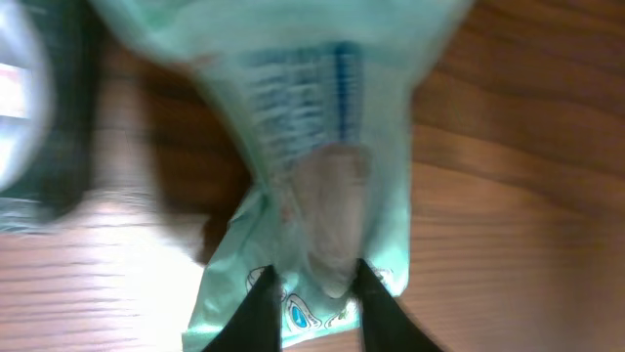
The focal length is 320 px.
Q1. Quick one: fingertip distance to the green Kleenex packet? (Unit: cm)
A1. about 6.6 centimetres

